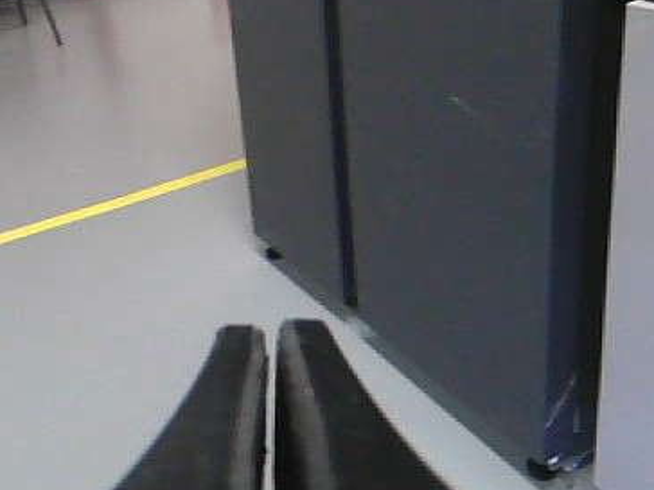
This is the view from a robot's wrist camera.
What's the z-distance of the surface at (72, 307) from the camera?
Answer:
Approximately 1.83m.
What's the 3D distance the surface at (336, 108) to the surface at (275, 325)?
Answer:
Approximately 0.48m.
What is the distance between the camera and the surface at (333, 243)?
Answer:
Approximately 1.63m.
